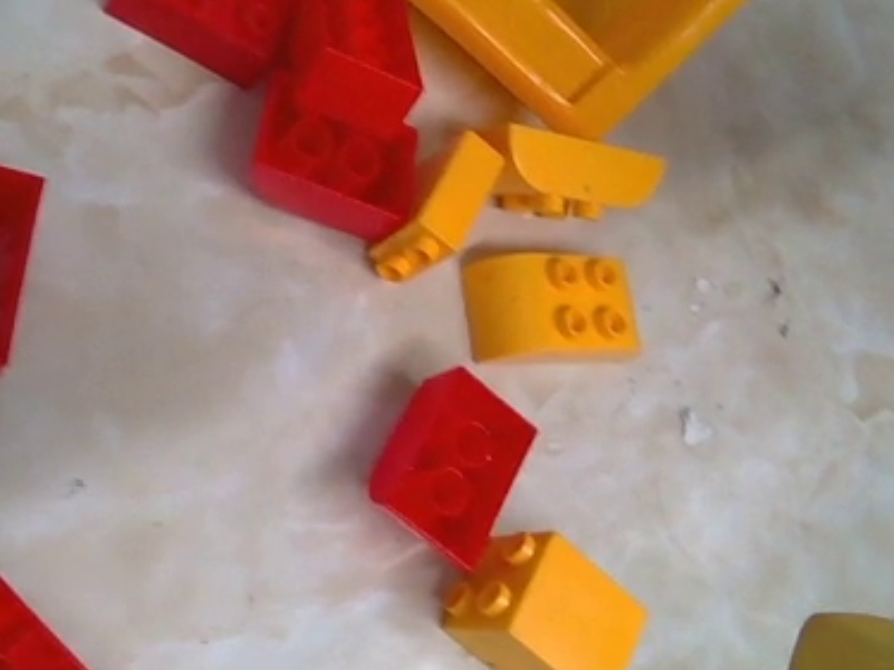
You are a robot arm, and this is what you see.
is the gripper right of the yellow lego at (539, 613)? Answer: No
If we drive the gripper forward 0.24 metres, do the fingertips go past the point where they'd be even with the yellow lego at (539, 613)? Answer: Yes
